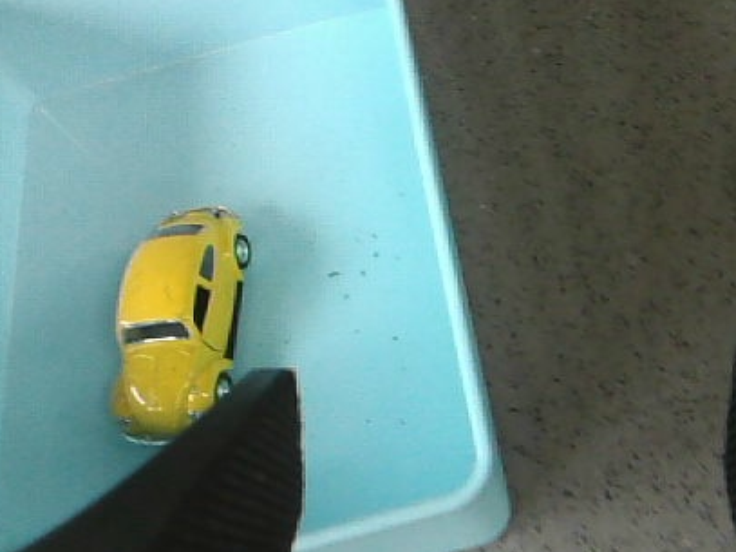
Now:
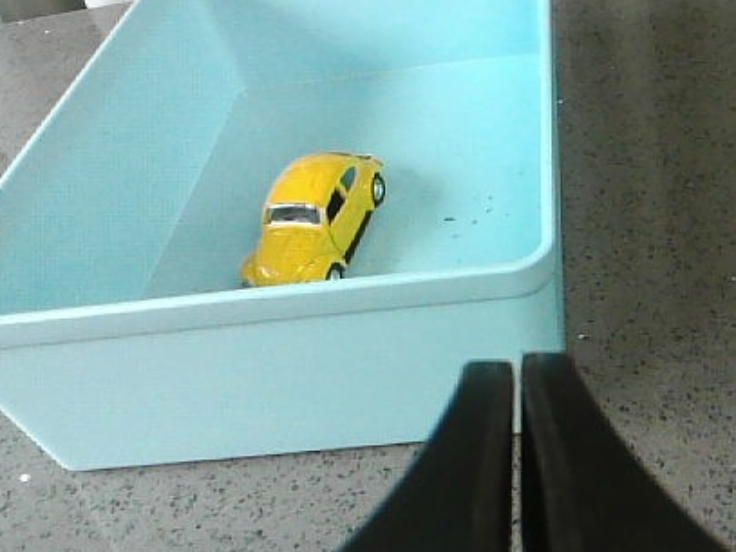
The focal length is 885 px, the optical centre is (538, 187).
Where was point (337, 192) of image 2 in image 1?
[199, 289]
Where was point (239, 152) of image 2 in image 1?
[63, 199]
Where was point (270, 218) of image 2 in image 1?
[127, 337]
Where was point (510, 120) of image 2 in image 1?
[374, 113]
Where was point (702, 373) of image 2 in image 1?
[639, 435]
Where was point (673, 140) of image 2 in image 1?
[560, 121]
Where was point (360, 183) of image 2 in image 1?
[222, 257]
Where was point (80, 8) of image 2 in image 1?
out of view
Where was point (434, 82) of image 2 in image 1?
[272, 63]
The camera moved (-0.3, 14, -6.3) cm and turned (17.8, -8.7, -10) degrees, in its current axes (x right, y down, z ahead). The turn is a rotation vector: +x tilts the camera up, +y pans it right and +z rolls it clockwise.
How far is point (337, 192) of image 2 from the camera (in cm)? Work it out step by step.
Same point in image 1: (199, 289)
Lens distortion: small
With the camera's turn undone = (199, 289) rotated by (-17.8, 8.7, 10) degrees = (289, 521)
Disparity in y = 521 - 192 = 329 px
Pixels from centre = 521 - 187 = 334 px
Depth = (focal length * move down - pixels from centre * move ahead) / disparity = (885 * 14 - 334 * (-6.3)) / 329 = (12390 - (-2104.2)) / 329 = 14494.2 / 329 = 44.1 cm
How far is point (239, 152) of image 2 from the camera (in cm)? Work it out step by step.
Same point in image 1: (63, 199)
Lens distortion: small
With the camera's turn undone = (63, 199) rotated by (-17.8, 8.7, 10) degrees = (191, 402)
Disparity in y = 402 - 152 = 250 px
Pixels from centre = 402 - 187 = 215 px
Depth = (focal length * move down - pixels from centre * move ahead) / disparity = (885 * 14 - 215 * (-6.3)) / 250 = (12390 - (-1354.5)) / 250 = 13744.5 / 250 = 55.0 cm
